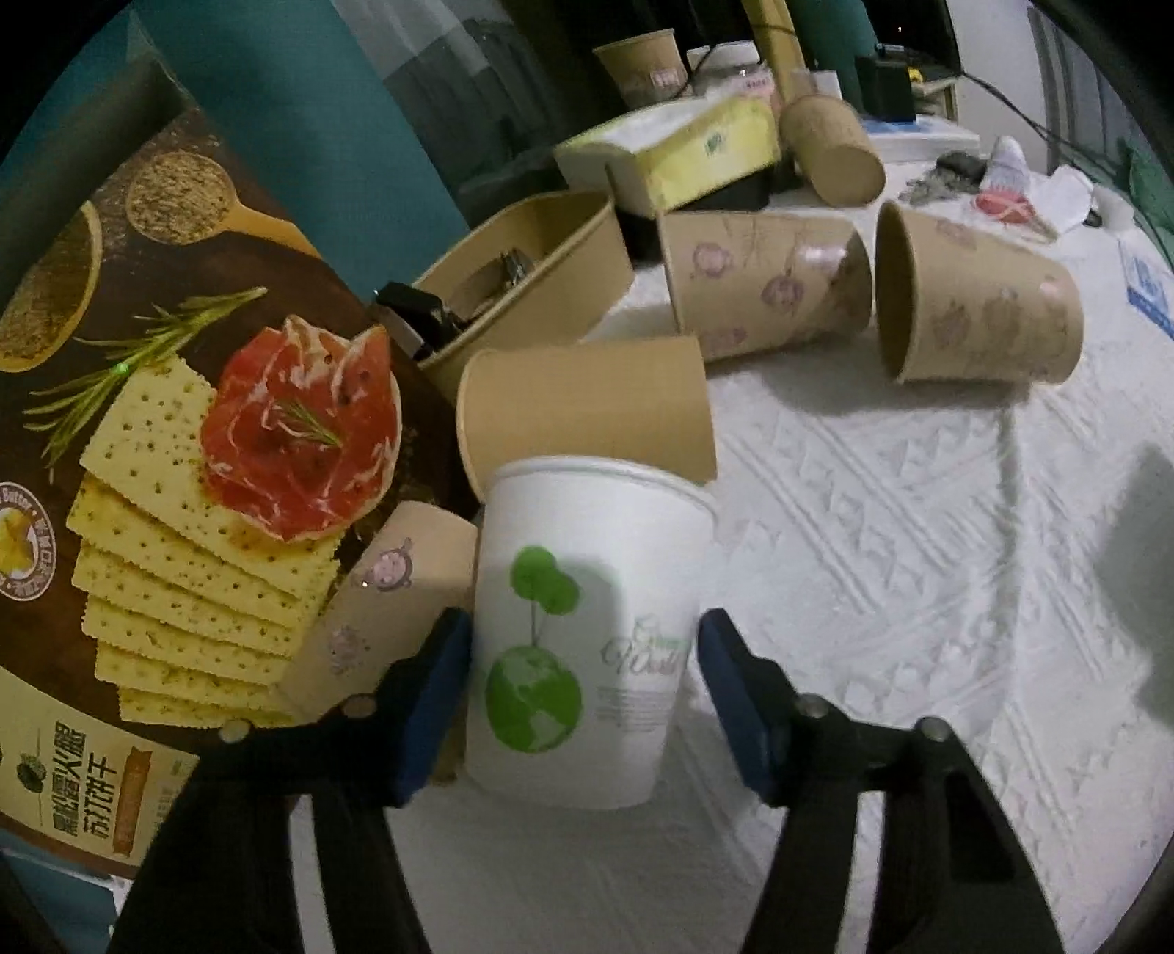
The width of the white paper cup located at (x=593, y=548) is 2.1 inches.
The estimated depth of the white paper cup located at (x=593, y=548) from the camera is 4.0 inches.
